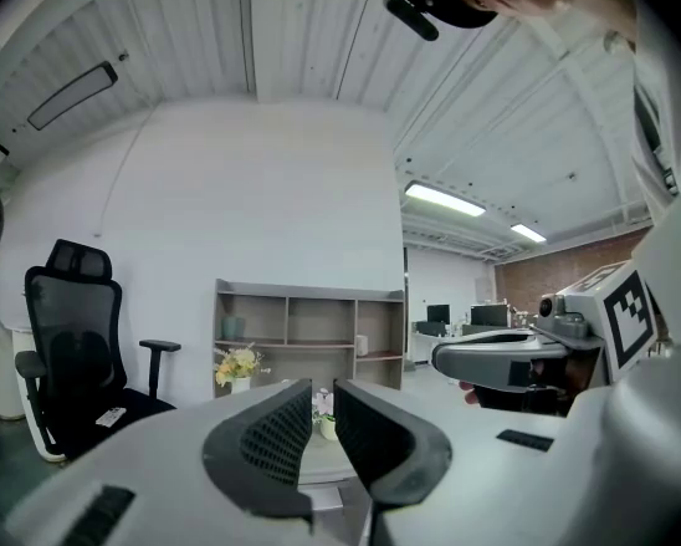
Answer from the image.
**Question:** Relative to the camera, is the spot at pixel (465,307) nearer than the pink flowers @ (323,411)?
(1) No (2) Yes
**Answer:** 1

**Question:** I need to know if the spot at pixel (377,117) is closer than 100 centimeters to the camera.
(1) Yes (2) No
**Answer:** 2

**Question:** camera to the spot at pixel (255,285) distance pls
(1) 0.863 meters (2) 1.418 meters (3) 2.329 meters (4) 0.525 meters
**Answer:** 1

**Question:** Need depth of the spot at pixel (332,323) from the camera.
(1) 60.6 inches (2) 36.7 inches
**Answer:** 2

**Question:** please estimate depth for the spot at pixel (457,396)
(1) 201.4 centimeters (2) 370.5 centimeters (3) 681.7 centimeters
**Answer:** 1

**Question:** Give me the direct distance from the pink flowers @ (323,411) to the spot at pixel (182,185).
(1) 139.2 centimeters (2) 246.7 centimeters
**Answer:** 1

